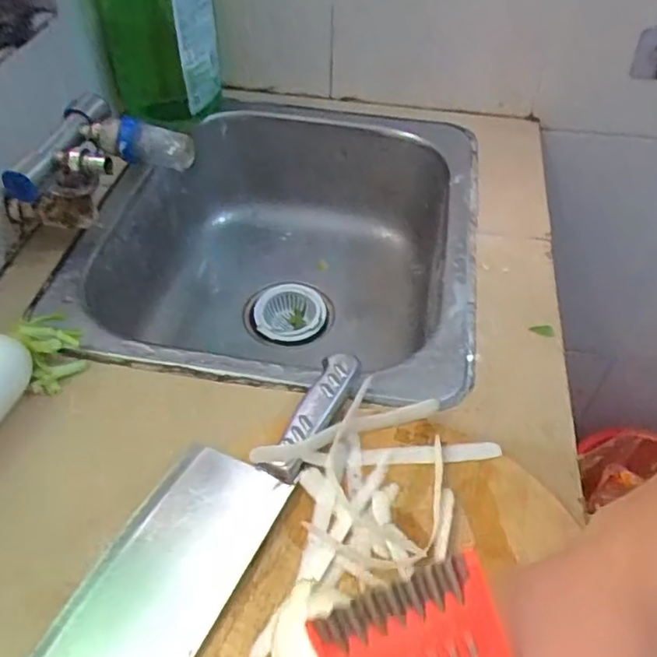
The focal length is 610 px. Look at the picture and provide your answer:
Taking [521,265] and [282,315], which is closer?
[521,265]

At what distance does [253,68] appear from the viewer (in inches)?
30.07

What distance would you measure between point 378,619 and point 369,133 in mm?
659

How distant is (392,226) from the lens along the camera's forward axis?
80.0cm

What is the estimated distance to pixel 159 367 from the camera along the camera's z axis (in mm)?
487

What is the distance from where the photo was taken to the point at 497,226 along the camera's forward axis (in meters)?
0.620

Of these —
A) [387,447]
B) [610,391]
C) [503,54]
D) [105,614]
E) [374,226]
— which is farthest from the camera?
[610,391]

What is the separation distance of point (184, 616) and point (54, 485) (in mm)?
144

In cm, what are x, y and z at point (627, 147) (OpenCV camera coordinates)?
(38.8, -23.5, 79.6)

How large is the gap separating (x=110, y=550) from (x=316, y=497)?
0.428 feet

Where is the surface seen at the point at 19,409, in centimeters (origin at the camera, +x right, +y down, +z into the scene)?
(-22.9, 6.0, 45.4)

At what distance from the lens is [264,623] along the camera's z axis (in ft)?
1.146

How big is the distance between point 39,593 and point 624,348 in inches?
38.65

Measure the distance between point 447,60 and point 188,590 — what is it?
618 mm

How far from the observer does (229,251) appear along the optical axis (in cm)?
82.3

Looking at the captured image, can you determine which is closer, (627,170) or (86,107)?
(86,107)

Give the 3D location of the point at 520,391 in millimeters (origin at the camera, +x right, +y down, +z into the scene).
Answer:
(150, 49, 478)

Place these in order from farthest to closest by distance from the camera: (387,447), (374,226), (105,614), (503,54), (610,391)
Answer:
(610,391) > (374,226) > (503,54) > (387,447) > (105,614)

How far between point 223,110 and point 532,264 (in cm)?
44.7

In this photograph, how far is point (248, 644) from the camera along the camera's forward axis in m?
0.342

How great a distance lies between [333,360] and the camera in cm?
45.2

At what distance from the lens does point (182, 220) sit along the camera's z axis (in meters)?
0.783

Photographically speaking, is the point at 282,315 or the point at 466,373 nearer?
the point at 466,373
